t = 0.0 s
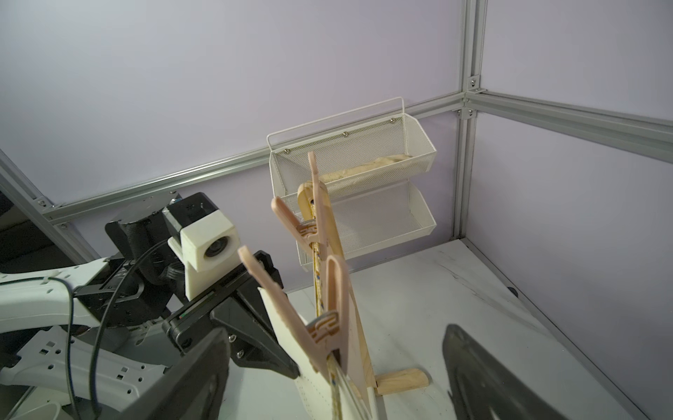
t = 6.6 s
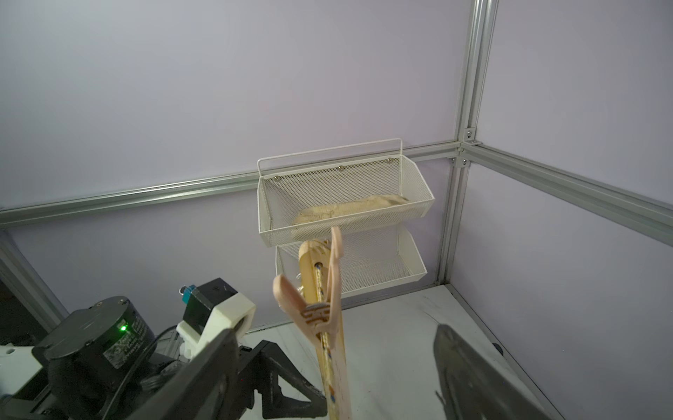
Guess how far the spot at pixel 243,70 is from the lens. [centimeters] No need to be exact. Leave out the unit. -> 44
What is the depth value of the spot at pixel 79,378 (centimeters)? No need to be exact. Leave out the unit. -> 18
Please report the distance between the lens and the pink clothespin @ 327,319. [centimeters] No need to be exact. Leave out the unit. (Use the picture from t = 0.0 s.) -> 10
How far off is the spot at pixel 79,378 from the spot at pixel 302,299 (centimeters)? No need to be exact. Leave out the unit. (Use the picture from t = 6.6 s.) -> 20
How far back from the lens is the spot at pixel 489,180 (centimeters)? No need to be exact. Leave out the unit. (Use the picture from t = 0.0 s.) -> 59
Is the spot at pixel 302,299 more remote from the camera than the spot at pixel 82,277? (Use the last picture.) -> No.
